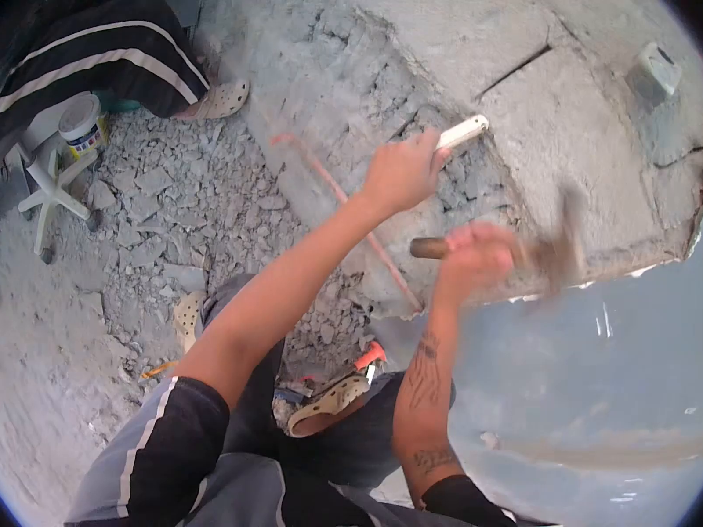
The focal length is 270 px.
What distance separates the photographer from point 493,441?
0.627m

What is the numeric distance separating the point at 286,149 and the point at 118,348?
73.0 cm

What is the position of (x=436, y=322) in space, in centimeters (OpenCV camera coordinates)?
(11.1, 7.6, 33.5)

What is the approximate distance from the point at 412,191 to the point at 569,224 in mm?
195

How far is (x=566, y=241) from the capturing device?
6.62 inches

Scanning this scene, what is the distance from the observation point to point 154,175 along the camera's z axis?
615mm

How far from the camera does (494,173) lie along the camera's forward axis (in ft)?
1.194

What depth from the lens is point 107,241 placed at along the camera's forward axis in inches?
22.20

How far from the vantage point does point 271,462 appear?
0.804ft

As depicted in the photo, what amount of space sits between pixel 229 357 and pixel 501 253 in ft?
0.943

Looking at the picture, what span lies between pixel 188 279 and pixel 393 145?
626 millimetres

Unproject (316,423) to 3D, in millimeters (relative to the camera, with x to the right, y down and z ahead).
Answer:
(-94, 431, 636)

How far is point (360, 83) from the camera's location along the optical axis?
0.448m

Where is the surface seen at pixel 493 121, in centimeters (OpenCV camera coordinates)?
(19.5, -19.7, 29.7)

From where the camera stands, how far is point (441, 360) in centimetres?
33.5

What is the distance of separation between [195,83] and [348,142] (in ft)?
1.498

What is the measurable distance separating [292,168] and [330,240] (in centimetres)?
47.5

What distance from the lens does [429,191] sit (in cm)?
33.6
